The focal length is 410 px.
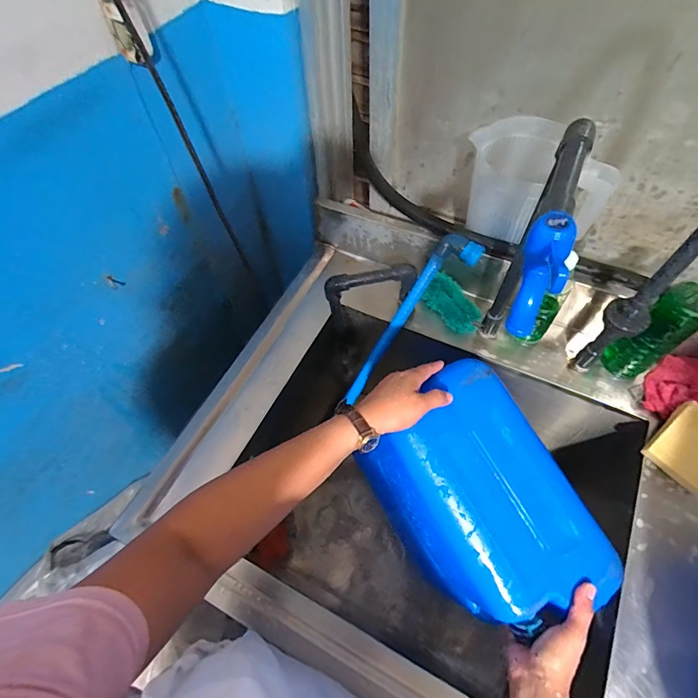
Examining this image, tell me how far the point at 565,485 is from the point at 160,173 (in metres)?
0.71

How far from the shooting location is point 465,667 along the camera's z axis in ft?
2.46

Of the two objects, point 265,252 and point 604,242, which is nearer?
point 604,242

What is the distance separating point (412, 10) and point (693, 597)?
0.83m

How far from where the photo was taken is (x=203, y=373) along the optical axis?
0.86 meters

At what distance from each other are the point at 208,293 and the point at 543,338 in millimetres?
620

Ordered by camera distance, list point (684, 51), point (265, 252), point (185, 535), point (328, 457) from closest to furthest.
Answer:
point (185, 535)
point (328, 457)
point (684, 51)
point (265, 252)

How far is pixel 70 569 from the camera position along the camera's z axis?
749 millimetres

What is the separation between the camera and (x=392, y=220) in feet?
2.35

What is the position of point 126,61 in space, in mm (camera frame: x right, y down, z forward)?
(-278, -360, 508)

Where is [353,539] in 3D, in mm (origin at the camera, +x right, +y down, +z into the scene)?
(10, 404, 862)

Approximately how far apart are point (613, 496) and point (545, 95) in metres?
0.59

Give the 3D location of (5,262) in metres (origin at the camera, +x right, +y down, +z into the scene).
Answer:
(-0.417, -0.105, 0.493)

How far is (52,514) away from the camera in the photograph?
2.411 ft

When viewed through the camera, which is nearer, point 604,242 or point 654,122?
point 654,122

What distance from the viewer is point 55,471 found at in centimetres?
69.8

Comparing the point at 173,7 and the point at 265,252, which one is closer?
the point at 173,7

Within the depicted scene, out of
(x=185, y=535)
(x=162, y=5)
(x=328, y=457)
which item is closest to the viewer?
(x=185, y=535)

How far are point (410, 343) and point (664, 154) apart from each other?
1.518 feet

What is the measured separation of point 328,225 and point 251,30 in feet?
1.08

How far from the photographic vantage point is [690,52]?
0.47 meters

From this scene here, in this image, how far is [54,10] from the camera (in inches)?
19.02

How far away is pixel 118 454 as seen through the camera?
31.05 inches
